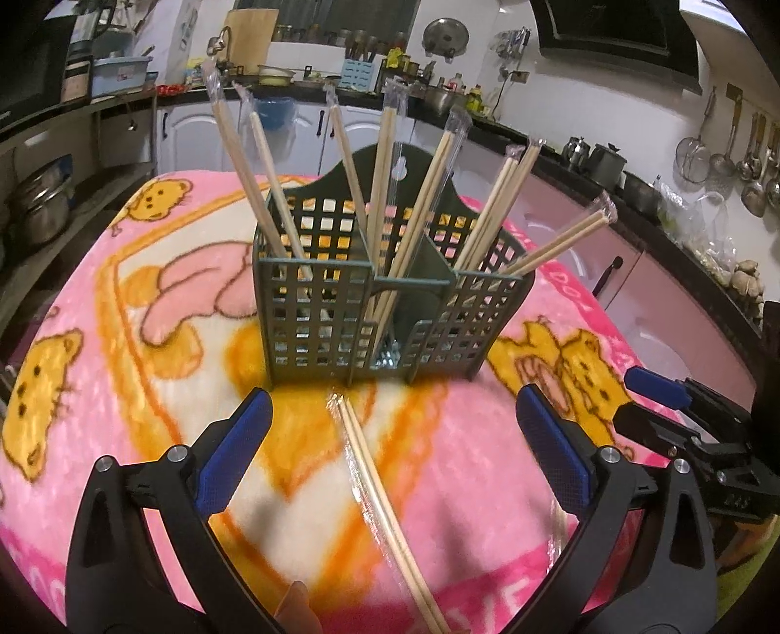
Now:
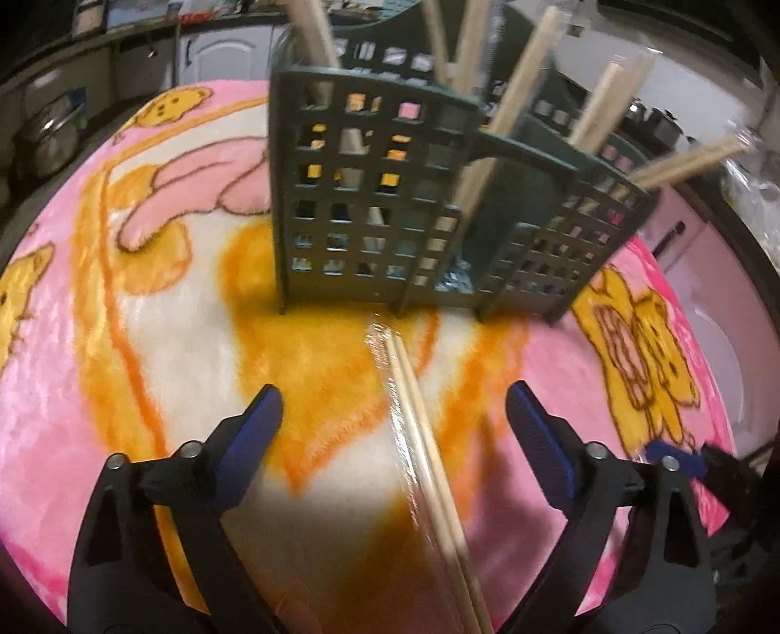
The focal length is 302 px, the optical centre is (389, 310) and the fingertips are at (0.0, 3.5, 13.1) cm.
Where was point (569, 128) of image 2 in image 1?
[469, 228]
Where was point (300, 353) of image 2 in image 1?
[286, 416]
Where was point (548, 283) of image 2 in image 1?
[456, 352]
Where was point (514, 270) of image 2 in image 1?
[422, 350]
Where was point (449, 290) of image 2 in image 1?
[380, 368]
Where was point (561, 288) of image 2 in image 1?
[469, 353]
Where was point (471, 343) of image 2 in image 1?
[400, 401]
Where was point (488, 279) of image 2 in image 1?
[406, 357]
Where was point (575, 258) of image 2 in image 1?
[471, 334]
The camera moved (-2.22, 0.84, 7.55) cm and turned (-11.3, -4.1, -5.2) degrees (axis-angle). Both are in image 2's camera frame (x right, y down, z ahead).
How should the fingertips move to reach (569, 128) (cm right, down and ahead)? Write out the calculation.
Same point in image 1: (469, 228)
Lens distortion: too large to triangulate
Estimated depth ≈ 13.7 cm
Right of the camera ≈ 11.2 cm
Down from the camera ≈ -11.4 cm
From the fingertips = (right, down, depth) − fingertips = (11.2, -11.4, 13.7) − (0.0, 3.5, 13.1) = (11.2, -14.9, 0.6) cm
Between the fingers? no
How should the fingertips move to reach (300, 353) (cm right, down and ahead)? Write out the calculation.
Same point in image 1: (286, 416)
Lens distortion: too large to triangulate
Estimated depth ≈ 12.8 cm
Right of the camera = (x − centre x) × depth ÷ focal length = (300 − 389) × 12.8 ÷ 302 = -3.8 cm
Down from the camera = (y − centre y) × depth ÷ focal length = (353 − 310) × 12.8 ÷ 302 = 1.8 cm
From the fingertips = (right, down, depth) − fingertips = (-3.8, 1.8, 12.8) − (0.0, 3.5, 13.1) = (-3.8, -1.7, -0.3) cm
Between the fingers? maybe
